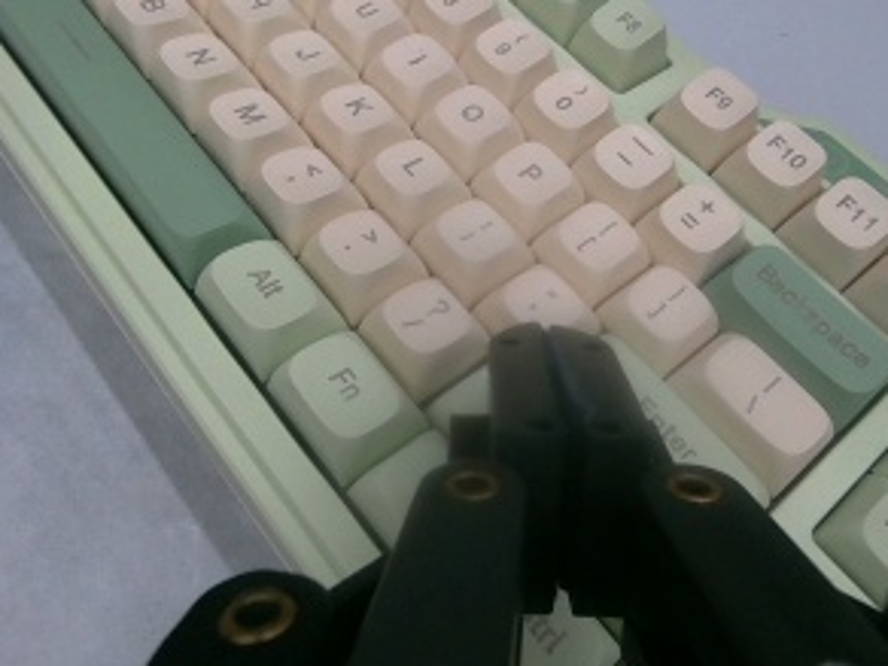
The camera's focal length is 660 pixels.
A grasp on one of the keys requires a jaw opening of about 1.7 centimetres.
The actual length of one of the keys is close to 2.6 centimetres.
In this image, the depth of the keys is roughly 11.5 centimetres.
